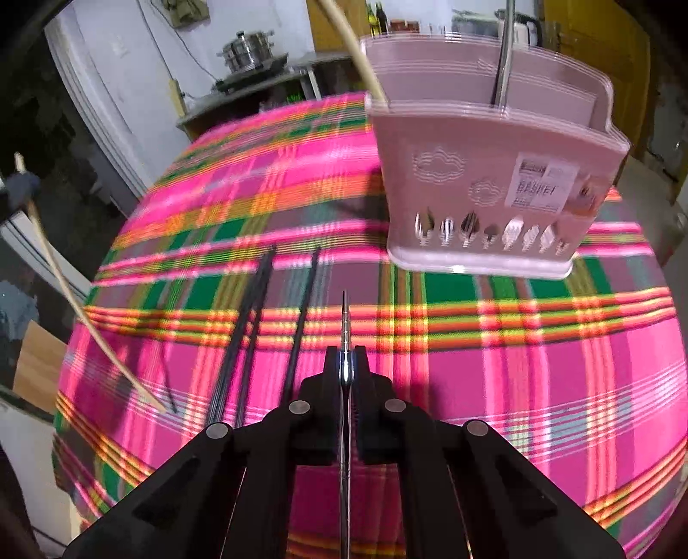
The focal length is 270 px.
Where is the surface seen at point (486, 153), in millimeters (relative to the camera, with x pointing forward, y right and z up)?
(98, 67, 63)

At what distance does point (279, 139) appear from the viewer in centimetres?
35.2

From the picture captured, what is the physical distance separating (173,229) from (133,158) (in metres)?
1.078

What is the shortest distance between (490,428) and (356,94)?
1.851ft

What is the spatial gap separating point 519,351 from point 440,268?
7.7 centimetres

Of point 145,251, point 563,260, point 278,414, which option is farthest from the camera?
point 145,251

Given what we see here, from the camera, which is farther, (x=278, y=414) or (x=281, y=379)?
(x=281, y=379)

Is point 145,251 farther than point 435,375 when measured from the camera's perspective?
Yes

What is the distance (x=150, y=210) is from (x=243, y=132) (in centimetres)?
23.6

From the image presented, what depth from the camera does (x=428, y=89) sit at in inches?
4.39

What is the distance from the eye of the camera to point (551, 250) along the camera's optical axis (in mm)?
136

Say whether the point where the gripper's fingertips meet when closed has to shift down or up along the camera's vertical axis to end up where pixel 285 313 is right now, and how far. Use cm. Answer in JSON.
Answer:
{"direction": "up", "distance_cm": 2.0}

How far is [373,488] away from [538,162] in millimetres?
185

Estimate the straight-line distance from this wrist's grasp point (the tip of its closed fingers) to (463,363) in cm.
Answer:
6.9

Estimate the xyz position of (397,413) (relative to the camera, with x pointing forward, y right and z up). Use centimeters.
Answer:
(7.4, 1.7, -3.8)

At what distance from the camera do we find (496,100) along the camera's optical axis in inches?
3.83

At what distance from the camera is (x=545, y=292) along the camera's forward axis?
0.471 ft

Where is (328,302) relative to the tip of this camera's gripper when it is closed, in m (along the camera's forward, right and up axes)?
(0.049, -0.011, 0.027)

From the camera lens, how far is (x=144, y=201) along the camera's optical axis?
38.9cm

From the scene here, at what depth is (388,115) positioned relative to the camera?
9.6 cm

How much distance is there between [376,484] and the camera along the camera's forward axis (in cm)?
11.2

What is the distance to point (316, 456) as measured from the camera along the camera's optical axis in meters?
0.064

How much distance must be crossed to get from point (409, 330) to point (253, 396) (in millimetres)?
108

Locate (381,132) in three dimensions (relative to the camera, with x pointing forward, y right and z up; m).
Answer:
(0.107, 0.018, 0.073)

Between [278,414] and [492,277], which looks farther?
[492,277]

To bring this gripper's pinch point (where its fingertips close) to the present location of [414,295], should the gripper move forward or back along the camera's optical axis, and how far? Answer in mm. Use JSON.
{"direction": "forward", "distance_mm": 38}

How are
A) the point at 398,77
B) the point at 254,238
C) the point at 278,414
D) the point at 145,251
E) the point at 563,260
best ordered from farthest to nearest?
1. the point at 145,251
2. the point at 254,238
3. the point at 563,260
4. the point at 398,77
5. the point at 278,414
